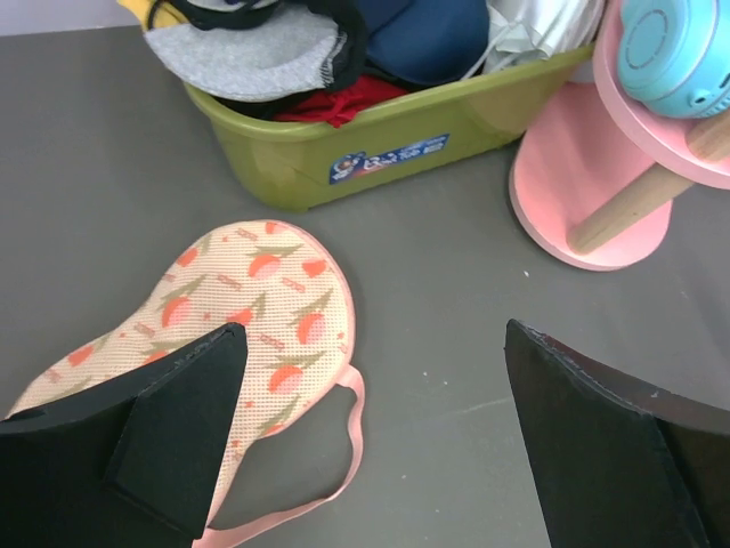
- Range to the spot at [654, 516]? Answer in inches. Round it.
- Roughly 3 in.
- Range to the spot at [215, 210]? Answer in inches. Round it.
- Roughly 18 in.
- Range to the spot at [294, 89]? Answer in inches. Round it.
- Roughly 11 in.
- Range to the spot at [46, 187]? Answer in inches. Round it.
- Roughly 18 in.
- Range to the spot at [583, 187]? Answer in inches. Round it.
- Roughly 19 in.
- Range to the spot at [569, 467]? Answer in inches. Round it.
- Roughly 4 in.
